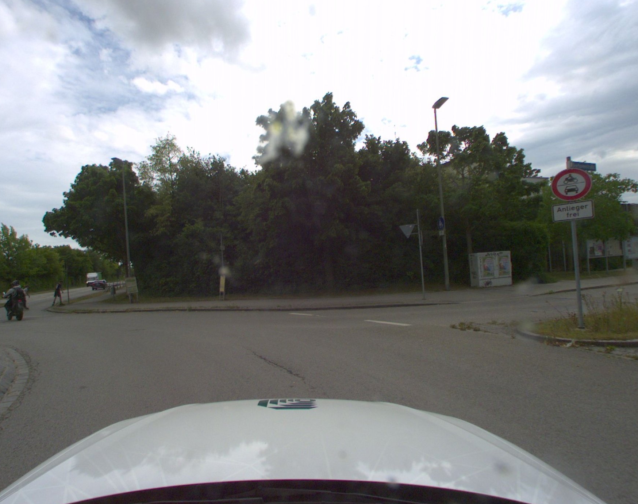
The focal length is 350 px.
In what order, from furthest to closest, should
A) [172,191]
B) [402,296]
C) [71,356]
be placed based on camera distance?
[172,191] > [402,296] > [71,356]

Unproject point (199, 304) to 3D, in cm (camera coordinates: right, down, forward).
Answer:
(-555, 240, 1575)

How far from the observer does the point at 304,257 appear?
59.4 feet

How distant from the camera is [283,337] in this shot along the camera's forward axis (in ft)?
24.8

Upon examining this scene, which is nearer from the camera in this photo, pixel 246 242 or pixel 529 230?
pixel 529 230

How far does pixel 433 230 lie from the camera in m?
18.3

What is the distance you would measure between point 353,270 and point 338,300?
385 cm

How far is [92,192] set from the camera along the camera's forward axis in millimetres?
21005

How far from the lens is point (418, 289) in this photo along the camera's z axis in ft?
55.3

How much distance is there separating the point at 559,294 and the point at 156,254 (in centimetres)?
2269

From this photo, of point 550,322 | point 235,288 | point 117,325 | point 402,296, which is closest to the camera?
point 550,322

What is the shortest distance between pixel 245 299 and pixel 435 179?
12.1 meters

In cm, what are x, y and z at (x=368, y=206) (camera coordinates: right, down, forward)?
(265, -251, 2025)

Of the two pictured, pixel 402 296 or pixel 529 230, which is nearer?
pixel 402 296

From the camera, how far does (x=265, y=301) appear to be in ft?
49.7

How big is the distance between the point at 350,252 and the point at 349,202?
2713 mm

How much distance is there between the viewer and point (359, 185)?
15398mm

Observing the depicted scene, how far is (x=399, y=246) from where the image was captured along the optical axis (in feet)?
61.7

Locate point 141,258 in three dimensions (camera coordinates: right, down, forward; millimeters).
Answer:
(-13946, 532, 26434)

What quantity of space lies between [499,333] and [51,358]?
28.3 ft

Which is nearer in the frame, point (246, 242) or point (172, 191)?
point (246, 242)

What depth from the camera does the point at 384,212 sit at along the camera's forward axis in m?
17.6

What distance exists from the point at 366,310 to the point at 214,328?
16.8ft
